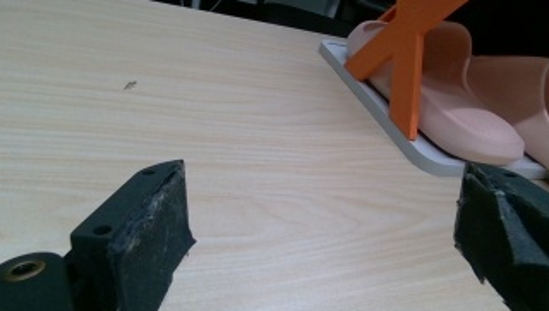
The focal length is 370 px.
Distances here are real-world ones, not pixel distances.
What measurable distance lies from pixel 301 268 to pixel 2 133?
0.185m

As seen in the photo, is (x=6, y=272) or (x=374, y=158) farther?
(x=374, y=158)

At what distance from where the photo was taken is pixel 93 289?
0.066m

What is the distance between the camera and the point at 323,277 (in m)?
0.189

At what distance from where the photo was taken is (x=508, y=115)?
349 mm

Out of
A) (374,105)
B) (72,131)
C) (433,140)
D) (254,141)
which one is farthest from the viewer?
(374,105)

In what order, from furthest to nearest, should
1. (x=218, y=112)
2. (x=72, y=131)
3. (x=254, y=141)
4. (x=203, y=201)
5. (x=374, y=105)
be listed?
(x=374, y=105) → (x=218, y=112) → (x=254, y=141) → (x=72, y=131) → (x=203, y=201)

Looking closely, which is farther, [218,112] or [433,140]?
[433,140]

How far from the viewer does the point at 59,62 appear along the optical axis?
11.60 inches

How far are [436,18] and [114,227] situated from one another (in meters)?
0.304

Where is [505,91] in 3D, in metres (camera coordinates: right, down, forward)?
(0.225, -0.062, 0.352)

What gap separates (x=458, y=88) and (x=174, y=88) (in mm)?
279

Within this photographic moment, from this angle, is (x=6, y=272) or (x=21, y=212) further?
(x=21, y=212)

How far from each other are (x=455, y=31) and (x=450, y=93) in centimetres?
7.5

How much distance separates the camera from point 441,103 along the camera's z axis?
1.061ft

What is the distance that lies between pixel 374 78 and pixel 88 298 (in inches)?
14.10

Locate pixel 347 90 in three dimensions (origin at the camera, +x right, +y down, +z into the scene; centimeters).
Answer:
(7.9, -7.0, 40.1)

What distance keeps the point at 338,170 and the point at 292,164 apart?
0.036 metres

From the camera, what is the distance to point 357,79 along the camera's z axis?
0.394m

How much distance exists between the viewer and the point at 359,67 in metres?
0.391

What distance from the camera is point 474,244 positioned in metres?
0.089

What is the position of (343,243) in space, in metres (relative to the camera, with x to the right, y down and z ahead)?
(0.040, 0.051, 0.213)

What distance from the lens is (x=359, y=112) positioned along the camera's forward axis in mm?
364
